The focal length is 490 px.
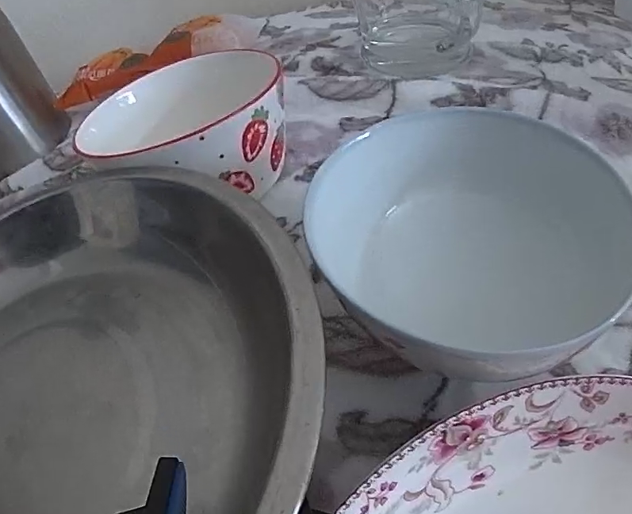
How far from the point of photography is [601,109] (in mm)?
260

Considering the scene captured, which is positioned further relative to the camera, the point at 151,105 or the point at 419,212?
the point at 151,105

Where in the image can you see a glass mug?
[411,0]

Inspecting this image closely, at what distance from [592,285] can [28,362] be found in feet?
0.70

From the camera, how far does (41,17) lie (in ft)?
1.52

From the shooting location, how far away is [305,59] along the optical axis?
35.9 cm

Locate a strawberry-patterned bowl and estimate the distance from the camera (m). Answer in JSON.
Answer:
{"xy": [189, 111], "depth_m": 0.282}

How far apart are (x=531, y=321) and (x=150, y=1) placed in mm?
518

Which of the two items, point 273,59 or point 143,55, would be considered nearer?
point 273,59

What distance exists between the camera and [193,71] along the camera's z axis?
274 mm

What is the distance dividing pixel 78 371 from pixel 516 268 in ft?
0.55

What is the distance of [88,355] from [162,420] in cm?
4.8

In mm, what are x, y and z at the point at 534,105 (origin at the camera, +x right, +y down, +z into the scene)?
(136, -96, 270)

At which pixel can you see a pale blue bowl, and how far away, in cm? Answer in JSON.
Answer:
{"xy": [474, 246], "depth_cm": 17.8}

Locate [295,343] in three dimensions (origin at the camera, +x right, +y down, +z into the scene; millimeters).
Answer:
(-5, 20, 115)

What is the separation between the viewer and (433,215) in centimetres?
18.7

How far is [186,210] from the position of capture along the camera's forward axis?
17.4cm

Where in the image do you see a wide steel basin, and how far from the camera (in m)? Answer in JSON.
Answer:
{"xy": [54, 381], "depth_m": 0.164}

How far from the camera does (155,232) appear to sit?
0.19 m

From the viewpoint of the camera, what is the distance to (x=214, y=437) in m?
0.14
